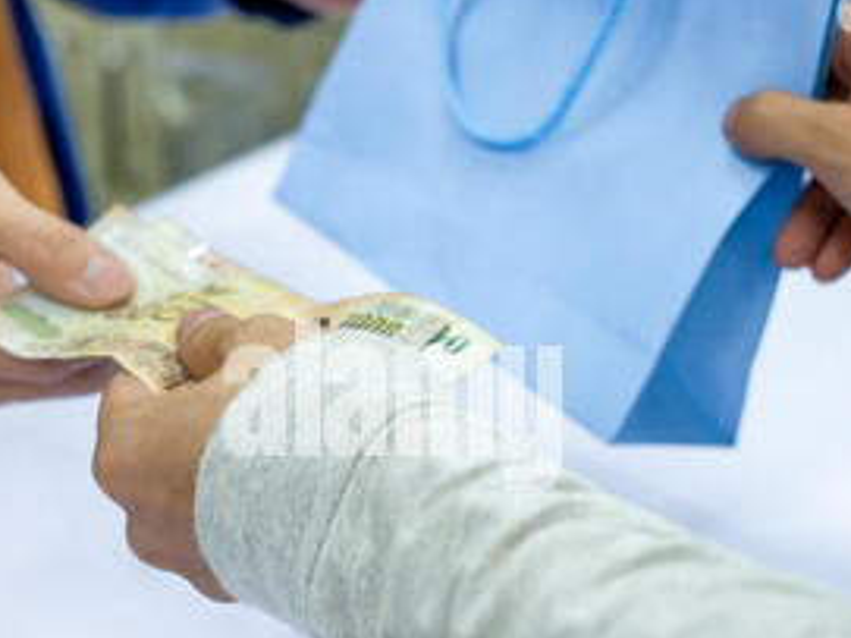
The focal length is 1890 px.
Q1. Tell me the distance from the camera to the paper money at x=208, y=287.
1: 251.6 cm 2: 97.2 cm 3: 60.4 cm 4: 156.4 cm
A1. 3

